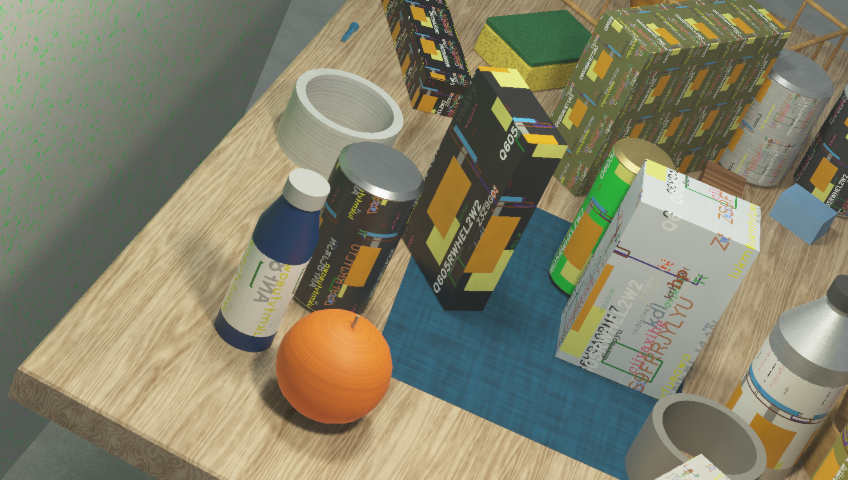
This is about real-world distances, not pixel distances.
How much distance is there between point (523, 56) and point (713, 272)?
1.352 ft

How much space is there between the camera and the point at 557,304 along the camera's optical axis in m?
1.781

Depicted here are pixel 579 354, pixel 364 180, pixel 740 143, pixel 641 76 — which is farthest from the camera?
pixel 740 143

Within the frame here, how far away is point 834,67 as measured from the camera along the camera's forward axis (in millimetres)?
2315

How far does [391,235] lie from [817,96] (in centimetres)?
55.0

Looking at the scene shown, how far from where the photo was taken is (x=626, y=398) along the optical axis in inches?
67.61

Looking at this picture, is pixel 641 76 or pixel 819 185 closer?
pixel 641 76

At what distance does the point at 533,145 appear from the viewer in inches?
64.16

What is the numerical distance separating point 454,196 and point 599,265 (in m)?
0.122

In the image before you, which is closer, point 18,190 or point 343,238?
point 343,238

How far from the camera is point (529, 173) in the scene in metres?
1.648

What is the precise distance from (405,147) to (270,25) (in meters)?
0.659

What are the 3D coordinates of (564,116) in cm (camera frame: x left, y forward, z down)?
(-12.0, 191.3, -10.5)

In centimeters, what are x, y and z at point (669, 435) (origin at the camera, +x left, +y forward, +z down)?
(-18.4, 168.0, 14.6)

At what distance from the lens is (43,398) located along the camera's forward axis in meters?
1.490

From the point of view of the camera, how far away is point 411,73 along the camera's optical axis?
6.395 feet

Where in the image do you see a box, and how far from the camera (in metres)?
(659, 281), 1.673 metres

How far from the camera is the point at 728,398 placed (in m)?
1.770
